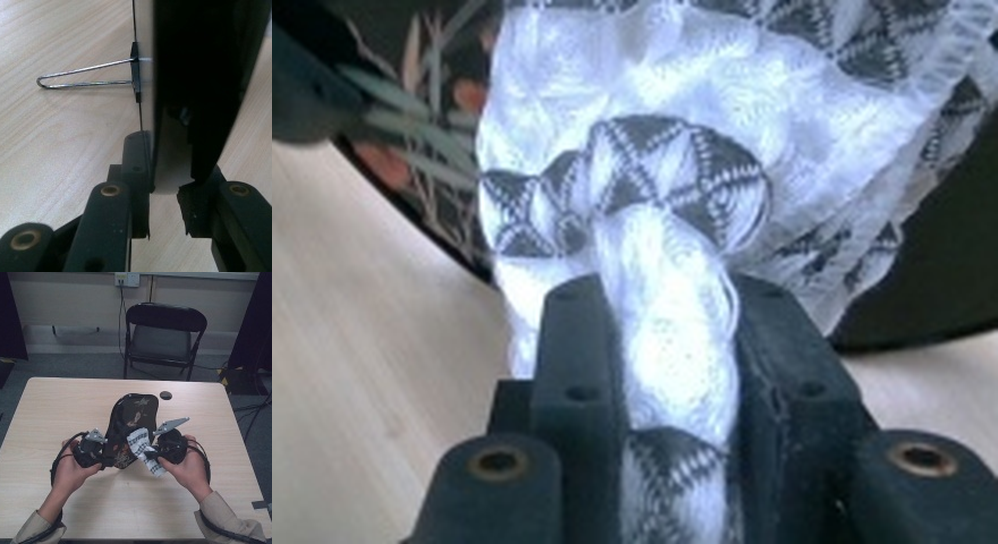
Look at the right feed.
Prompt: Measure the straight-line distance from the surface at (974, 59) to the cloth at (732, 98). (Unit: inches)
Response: It comes to 1.2 in.

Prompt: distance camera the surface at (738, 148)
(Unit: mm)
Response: Depth: 98 mm.

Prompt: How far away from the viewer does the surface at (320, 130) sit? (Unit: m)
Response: Close to 0.162 m.

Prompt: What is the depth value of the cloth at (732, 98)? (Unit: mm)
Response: Roughly 99 mm.

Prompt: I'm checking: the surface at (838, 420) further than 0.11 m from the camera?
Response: no

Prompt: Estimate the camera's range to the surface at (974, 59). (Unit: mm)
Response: Close to 97 mm.

